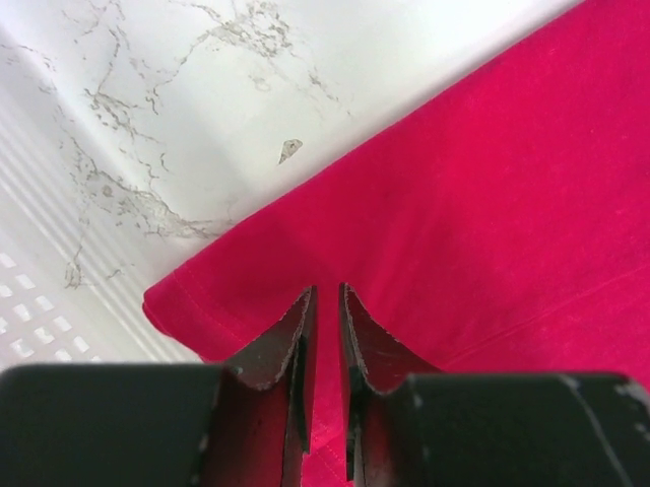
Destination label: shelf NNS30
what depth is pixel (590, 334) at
167 millimetres
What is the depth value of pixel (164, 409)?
32 millimetres
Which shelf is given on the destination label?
Shelf NNS30
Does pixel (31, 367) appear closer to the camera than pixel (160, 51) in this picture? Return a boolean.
true
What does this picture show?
A dark two-fingered gripper is held over a piece of cloth lying on a white marble-patterned surface, next to a white plastic item with small holes.
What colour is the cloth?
Bright pinkish red
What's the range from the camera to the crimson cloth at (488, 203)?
155 millimetres
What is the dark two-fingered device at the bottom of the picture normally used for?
It is used for gripping and picking up objects.
